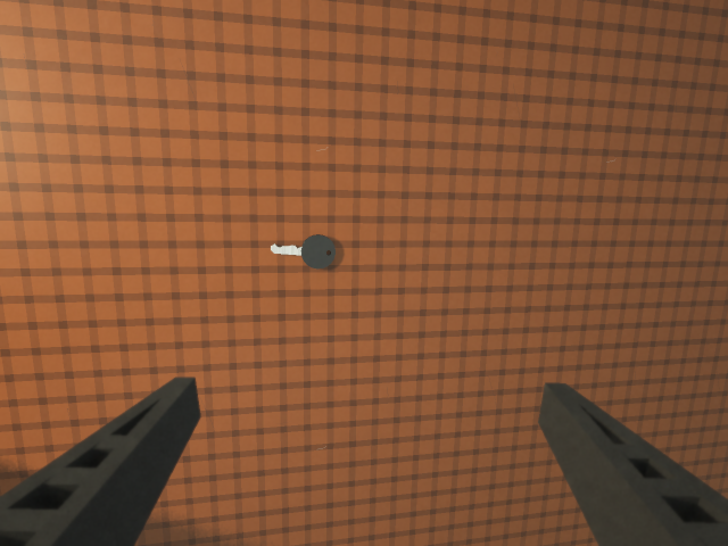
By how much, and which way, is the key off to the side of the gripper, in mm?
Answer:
Close to 47 millimetres left.
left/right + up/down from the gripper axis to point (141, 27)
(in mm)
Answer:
Shift it 157 millimetres left and 128 millimetres up.
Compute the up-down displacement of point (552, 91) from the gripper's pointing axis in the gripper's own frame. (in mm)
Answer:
Approximately 93 millimetres up.
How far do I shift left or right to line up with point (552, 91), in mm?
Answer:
Just about 150 millimetres right.
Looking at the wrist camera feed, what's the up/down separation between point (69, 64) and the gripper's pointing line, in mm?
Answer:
Point (69, 64) is 104 millimetres up.
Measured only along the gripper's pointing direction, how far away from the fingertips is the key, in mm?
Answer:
Around 231 millimetres forward.
